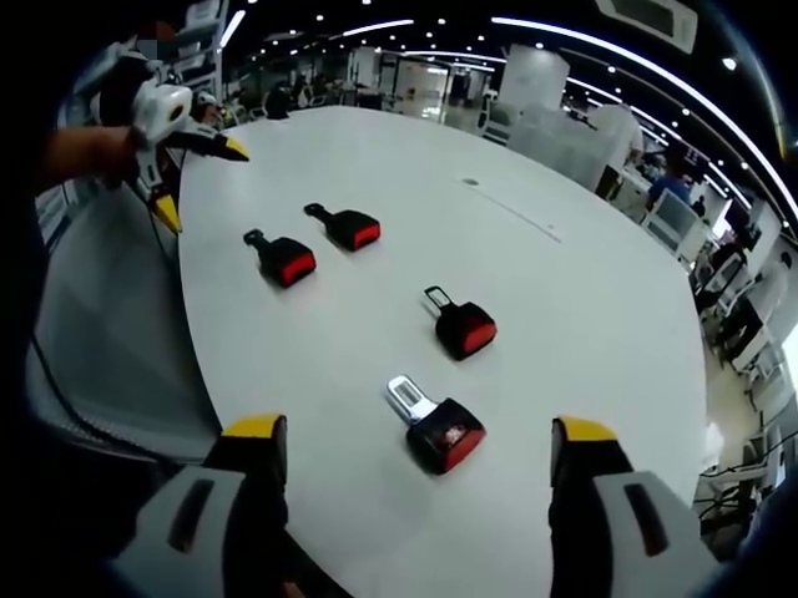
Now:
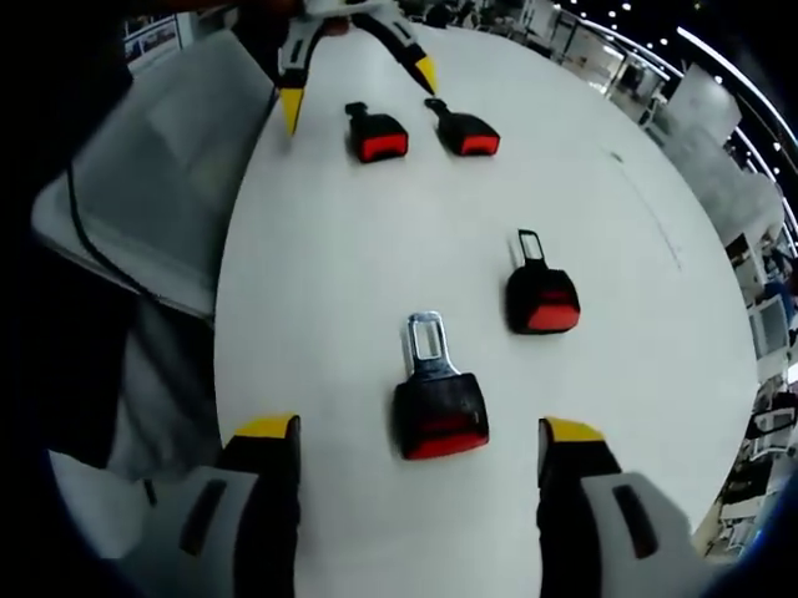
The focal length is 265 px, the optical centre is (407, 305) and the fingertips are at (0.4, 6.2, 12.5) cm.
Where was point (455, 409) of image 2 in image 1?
[454, 424]
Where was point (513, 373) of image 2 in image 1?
[473, 386]
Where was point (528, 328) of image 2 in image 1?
[466, 353]
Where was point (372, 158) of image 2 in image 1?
[292, 281]
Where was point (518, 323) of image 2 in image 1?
[458, 353]
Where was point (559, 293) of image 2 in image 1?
[475, 319]
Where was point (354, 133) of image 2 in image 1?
[266, 264]
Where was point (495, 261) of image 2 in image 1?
[418, 320]
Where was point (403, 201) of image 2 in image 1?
[332, 307]
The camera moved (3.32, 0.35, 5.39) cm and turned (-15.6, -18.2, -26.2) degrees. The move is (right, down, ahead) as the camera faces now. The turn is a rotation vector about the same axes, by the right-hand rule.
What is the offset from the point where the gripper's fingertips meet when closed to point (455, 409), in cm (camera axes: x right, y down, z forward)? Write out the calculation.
In image 1: (454, 424)
Lens distortion: too large to triangulate
Estimated depth ≈ 13.1 cm
Right of the camera ≈ 2.6 cm
Down from the camera ≈ 5.5 cm
Offset = (right, down, depth) − fingertips = (2.6, 5.5, 13.1) − (0.4, 6.2, 12.5) = (2.2, -0.7, 0.6) cm
Between the fingers? maybe
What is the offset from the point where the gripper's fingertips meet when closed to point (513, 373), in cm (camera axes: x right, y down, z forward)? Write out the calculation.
In image 1: (473, 386)
Lens distortion: too large to triangulate
Estimated depth ≈ 16.6 cm
Right of the camera ≈ 7.2 cm
Down from the camera ≈ 4.6 cm
Offset = (right, down, depth) − fingertips = (7.2, 4.6, 16.6) − (0.4, 6.2, 12.5) = (6.8, -1.6, 4.1) cm
Between the fingers? no
